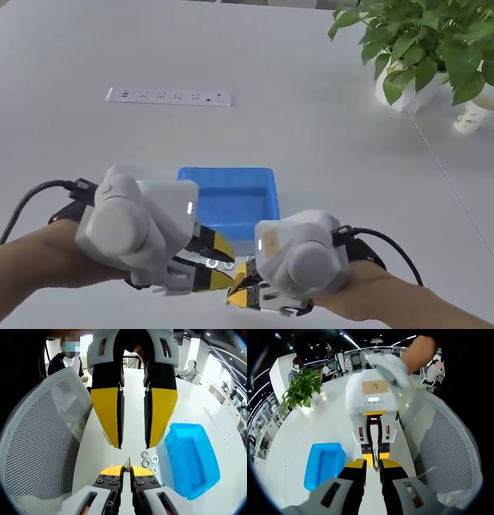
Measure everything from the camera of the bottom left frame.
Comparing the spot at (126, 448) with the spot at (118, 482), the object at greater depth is the spot at (126, 448).
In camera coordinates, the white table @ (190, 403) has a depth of 0.357m.
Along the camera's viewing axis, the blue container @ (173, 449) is 0.160m out.
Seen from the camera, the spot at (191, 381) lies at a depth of 1.497m.
